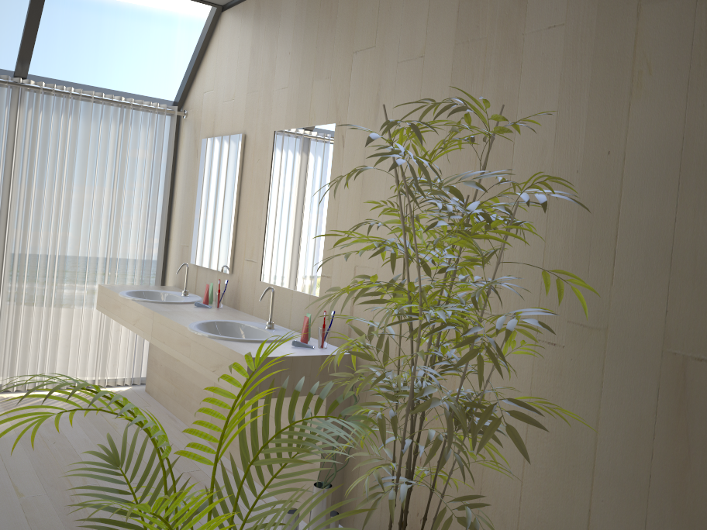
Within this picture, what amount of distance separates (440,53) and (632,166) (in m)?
1.04

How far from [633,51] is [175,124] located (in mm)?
3740

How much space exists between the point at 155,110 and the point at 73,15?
416 inches

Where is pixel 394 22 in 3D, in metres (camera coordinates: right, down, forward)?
(0.18, -1.08, 2.99)

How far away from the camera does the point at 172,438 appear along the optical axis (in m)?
4.12

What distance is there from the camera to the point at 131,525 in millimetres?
1588

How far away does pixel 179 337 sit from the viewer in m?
3.48

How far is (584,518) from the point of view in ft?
6.88

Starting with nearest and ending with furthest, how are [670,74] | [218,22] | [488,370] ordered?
[670,74] < [488,370] < [218,22]

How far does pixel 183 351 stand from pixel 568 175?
6.86 feet

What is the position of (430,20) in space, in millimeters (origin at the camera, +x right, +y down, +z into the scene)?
(319, -1012, 2787)

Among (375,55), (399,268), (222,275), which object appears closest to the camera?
(399,268)

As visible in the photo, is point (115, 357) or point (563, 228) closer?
point (563, 228)

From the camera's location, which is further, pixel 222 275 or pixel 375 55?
pixel 222 275

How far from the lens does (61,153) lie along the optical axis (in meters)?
4.67

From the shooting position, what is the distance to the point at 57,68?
1378 centimetres

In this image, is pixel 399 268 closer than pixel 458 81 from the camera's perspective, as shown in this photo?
No

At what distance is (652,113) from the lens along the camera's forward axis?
76.7 inches

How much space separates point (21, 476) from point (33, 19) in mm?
2735

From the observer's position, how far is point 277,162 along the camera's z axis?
12.6 feet

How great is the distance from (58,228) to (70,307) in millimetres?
556

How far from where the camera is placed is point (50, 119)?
457 cm

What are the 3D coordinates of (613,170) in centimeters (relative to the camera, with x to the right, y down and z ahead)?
(78, -28, 205)
